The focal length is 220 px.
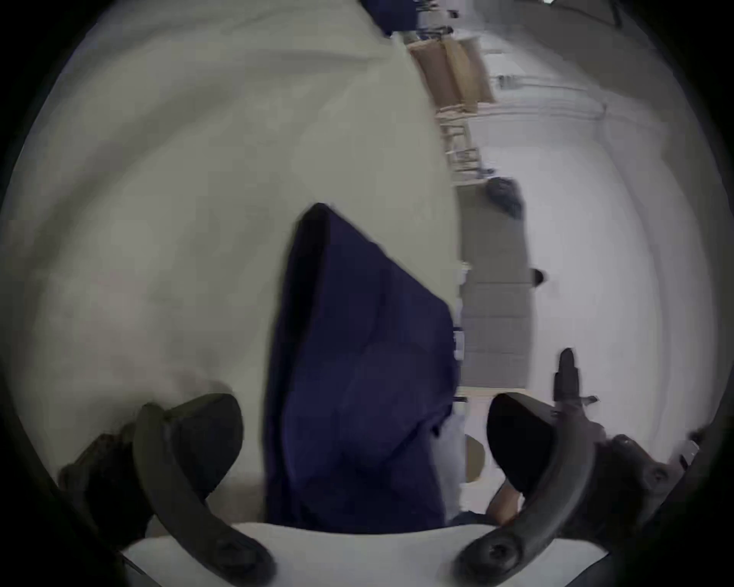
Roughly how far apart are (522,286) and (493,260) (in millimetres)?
191

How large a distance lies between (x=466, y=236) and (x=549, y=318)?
1.606 metres

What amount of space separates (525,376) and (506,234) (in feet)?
2.327

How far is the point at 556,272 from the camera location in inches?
69.77

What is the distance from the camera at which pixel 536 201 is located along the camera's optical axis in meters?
2.054

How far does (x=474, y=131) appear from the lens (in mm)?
2619

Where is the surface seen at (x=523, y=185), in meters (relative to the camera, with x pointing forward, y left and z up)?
(2.191, -2.100, 1.470)

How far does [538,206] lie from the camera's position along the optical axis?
2.025m

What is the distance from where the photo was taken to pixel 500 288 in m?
0.915

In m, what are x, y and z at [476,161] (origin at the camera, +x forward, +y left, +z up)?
(2.283, -1.431, 1.753)

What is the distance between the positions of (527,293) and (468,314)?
1.027 ft

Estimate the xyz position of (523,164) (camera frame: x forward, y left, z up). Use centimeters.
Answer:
(225.9, -228.1, 190.3)

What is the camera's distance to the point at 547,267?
183.4 centimetres

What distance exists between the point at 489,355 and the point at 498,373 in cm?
9.6

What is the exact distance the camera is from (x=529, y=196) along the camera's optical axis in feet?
6.932

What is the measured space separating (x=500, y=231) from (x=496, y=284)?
0.976 ft

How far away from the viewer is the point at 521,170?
2.259 m

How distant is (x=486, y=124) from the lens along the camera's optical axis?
2443 millimetres
